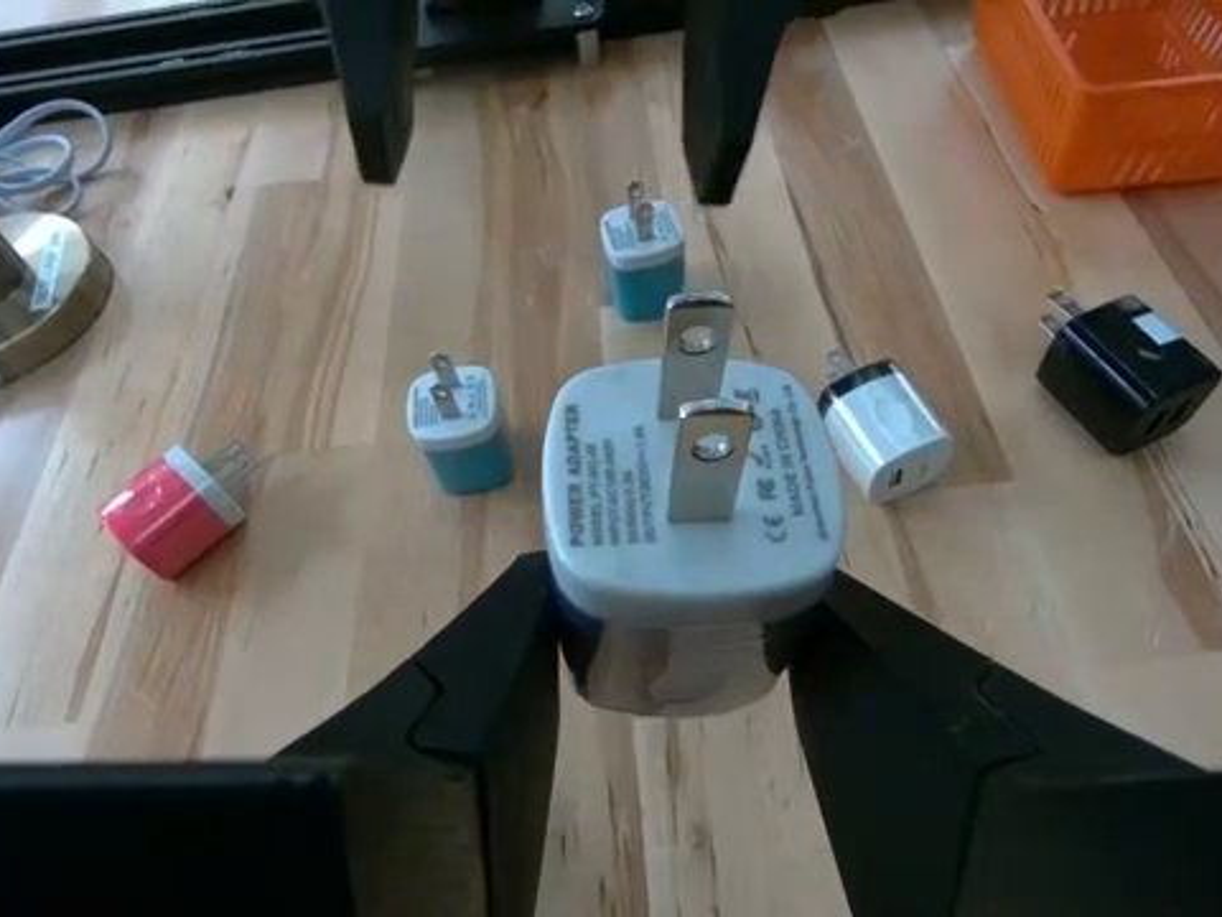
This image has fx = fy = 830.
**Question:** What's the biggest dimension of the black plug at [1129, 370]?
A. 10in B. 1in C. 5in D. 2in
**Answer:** D

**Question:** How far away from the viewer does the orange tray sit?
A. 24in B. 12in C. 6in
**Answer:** B

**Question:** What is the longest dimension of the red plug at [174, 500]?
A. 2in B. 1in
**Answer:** A

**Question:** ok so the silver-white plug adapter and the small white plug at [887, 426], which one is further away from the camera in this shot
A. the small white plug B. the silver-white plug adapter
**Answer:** A

